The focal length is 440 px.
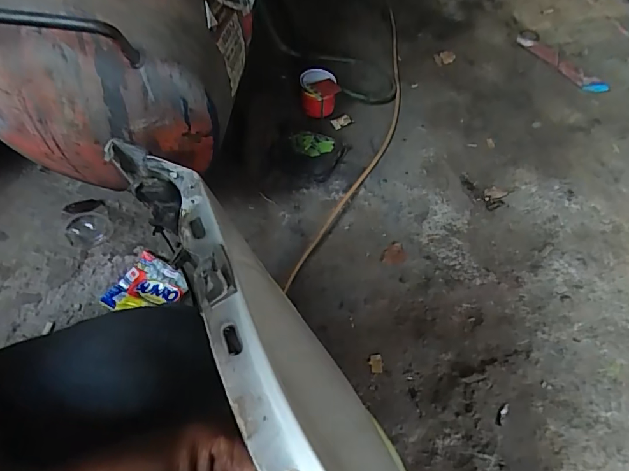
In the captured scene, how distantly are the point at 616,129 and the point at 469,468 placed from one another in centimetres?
76.9

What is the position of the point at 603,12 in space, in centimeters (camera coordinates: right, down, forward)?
(76.4, -59.1, 110.6)

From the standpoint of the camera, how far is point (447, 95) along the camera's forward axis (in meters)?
0.958

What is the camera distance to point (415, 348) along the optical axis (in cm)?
65.8

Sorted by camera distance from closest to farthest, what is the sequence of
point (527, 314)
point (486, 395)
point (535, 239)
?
point (486, 395) < point (527, 314) < point (535, 239)

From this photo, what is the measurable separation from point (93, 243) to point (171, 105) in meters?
0.359

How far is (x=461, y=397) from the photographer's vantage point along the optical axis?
1.988 feet

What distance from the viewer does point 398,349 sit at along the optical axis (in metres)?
0.661

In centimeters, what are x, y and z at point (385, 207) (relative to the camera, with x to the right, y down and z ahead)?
(13.2, -5.2, 79.9)

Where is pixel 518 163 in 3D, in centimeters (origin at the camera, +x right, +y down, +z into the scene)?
(41.1, -14.5, 85.8)

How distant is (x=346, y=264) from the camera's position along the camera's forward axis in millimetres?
752

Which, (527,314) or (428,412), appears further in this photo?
(527,314)

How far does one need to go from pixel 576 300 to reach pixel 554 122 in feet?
1.406

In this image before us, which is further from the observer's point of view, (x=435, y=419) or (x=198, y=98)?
(x=435, y=419)

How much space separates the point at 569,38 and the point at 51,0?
1.133 metres

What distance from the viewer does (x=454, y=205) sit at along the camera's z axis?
796 millimetres

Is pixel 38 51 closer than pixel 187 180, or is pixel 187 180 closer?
pixel 187 180

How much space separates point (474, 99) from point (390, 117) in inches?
8.35

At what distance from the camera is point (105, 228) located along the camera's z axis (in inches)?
28.57

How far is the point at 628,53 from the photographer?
1.027 metres

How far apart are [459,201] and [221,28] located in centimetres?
50.8

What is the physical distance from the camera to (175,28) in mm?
463

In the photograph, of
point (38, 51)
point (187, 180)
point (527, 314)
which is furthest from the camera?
point (527, 314)
